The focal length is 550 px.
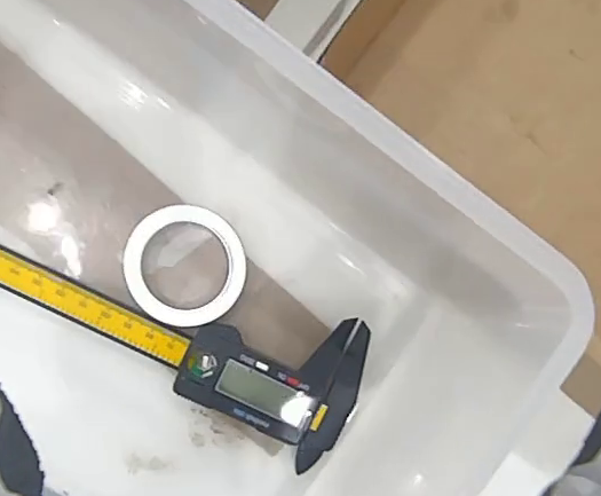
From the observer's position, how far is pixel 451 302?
0.237 meters

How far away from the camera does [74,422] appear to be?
22.8cm

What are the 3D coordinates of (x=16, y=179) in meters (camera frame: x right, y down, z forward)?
(-0.117, -0.029, 0.230)

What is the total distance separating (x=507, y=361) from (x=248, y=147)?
13.3 centimetres

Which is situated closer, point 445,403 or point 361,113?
point 361,113

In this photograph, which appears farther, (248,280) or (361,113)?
(248,280)

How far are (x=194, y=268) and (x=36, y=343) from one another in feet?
0.246

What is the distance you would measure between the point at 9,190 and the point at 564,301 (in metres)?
0.213

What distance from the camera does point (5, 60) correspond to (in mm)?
233

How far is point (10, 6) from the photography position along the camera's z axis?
0.772 ft

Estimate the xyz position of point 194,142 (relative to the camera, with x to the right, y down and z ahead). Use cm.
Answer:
(-4.5, -4.4, 24.3)

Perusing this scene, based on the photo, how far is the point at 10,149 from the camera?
231 millimetres

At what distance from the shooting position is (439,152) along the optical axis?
0.850 ft

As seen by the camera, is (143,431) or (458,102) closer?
(143,431)

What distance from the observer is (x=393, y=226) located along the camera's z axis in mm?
204

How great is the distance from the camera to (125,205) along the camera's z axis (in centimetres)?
23.6

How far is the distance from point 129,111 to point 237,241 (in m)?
0.072
